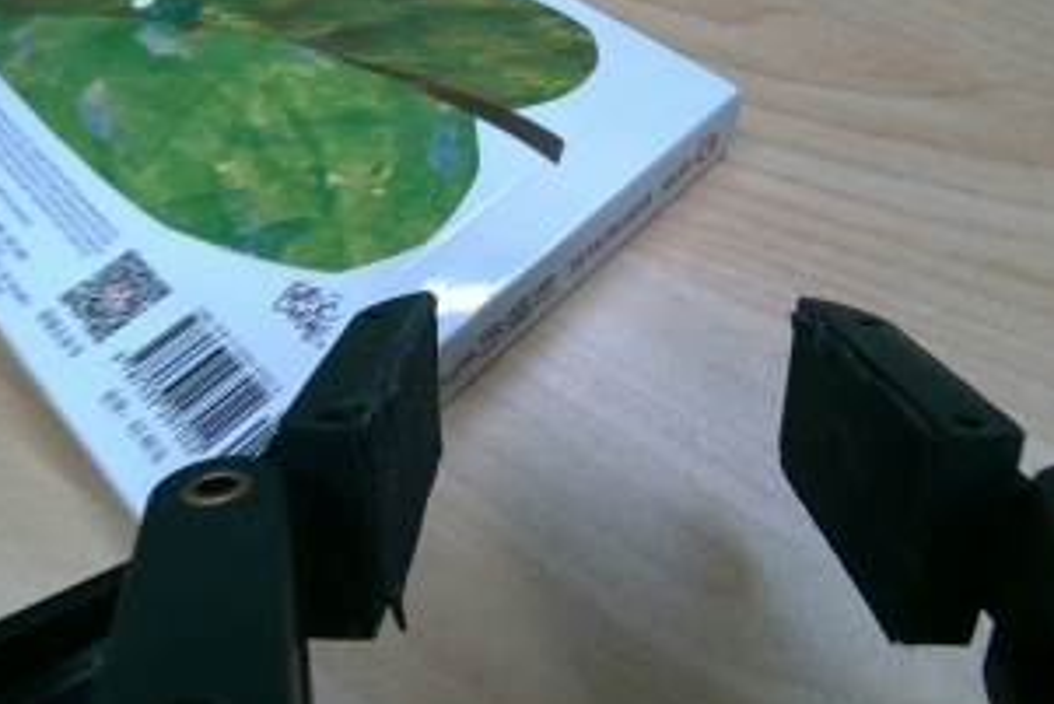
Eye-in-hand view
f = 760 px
1. Would you be wrong to say the book is in neither the centre nor the left of the picture?
Yes.
2. Would you be wrong to say the barcode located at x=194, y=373 is in neither the centre nor the right of the picture?
No.
3. Suppose a fan blew on the book from the side that faces away from the centre of the picture. Which way would it get pushed, left or right?
Right.
